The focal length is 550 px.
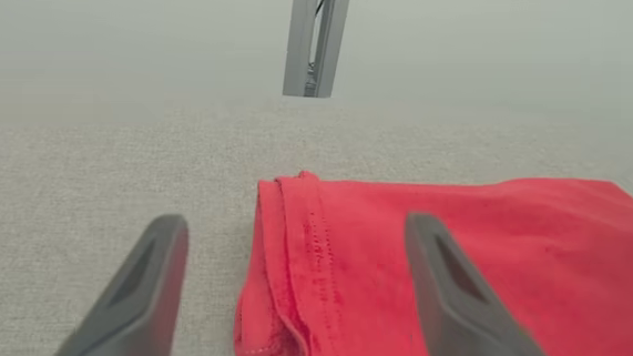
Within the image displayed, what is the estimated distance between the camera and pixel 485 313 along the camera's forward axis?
0.08 metres

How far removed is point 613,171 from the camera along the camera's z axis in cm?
40.1

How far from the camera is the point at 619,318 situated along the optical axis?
0.698 feet

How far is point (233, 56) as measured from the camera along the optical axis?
2.327 feet

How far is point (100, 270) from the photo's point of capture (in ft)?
0.81

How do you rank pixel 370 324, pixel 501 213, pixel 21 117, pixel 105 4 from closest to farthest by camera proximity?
pixel 370 324 < pixel 501 213 < pixel 21 117 < pixel 105 4

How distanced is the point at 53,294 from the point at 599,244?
233 millimetres

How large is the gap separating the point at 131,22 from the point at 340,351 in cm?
58.2

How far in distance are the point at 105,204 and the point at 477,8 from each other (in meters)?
0.60

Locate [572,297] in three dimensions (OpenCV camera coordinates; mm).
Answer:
(99, 47, 217)

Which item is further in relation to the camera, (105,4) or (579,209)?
(105,4)

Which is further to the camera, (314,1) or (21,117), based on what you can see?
(314,1)

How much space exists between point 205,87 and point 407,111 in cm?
36.0

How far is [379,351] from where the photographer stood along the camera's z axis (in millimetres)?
194

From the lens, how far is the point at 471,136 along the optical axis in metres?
0.42

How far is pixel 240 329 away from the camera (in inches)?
8.58

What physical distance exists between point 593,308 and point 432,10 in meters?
0.58

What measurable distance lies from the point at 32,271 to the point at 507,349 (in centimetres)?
22.7

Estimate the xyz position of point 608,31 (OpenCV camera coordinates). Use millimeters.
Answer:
(405, -204, 760)

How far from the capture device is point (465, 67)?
30.44 inches

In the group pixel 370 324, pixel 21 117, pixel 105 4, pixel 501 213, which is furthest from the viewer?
pixel 105 4

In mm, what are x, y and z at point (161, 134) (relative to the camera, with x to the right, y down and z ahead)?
(-104, -29, 364)

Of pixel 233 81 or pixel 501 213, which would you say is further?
pixel 233 81
